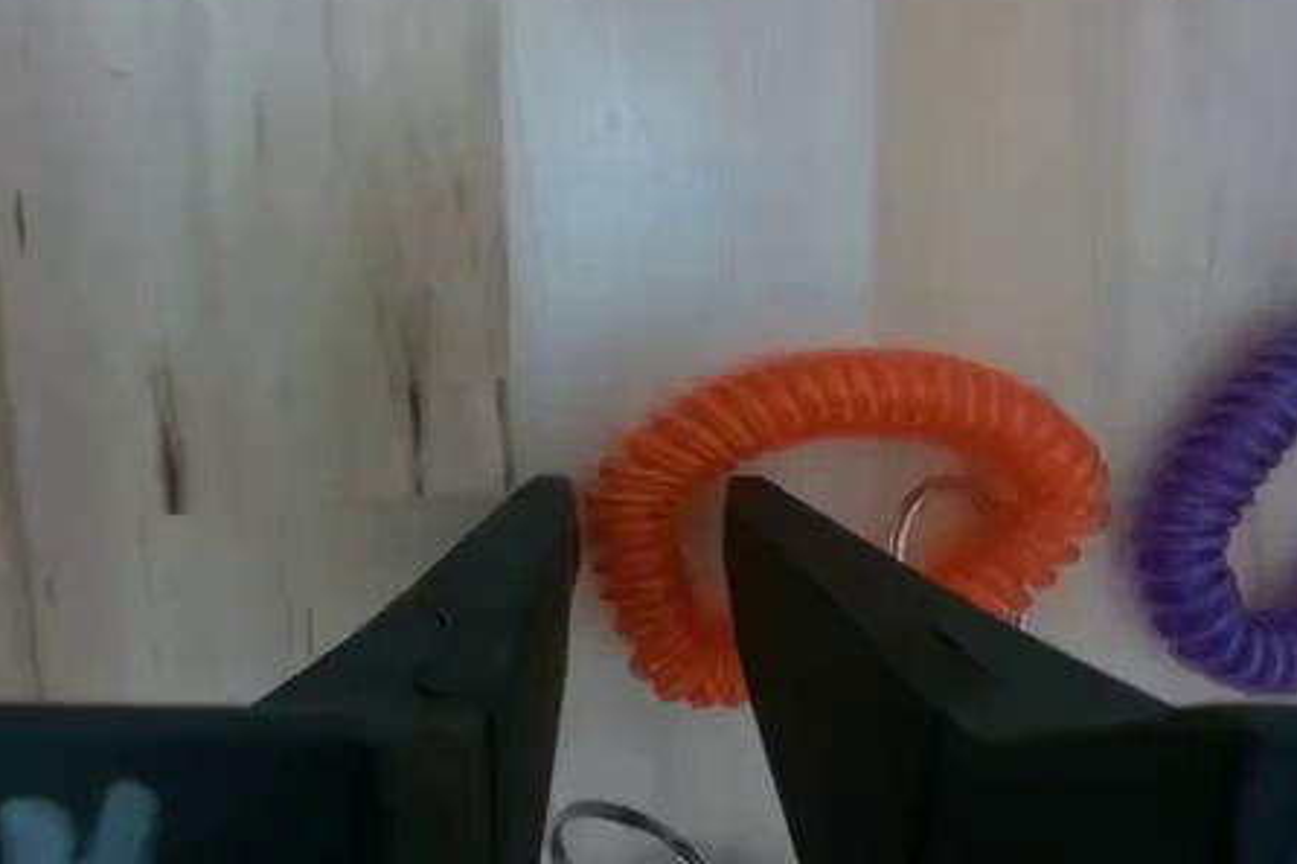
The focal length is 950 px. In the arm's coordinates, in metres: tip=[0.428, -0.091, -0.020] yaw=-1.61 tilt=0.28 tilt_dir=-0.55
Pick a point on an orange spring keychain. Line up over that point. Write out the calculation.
Orange spring keychain: pixel (844, 402)
Spot straight below the gripper: (648, 506)
Error right in the image ≈ 0.016 m
Error up in the image ≈ 0.015 m
Image right, in the arm's axes = (cos(yaw), sin(yaw)) = (cos(-1.61), sin(-1.61)) = (-0.039, -0.999)
Image up, in the arm's axes = (-sin(yaw), cos(yaw)) = (0.999, -0.039)
Move = error right · image right + error up · image up = 0.016 · (-0.039, -0.999) + 0.015 · (0.999, -0.039) = (0.014, -0.017) m
New position = tip + move = (0.428, -0.091) + (0.014, -0.017) = (0.442, -0.108) m
Length of the move = √(0.014² + (-0.017)²) = 0.022 m
Already lined up (within 0.02 m)? 0.022 ≥ 0.02, so no
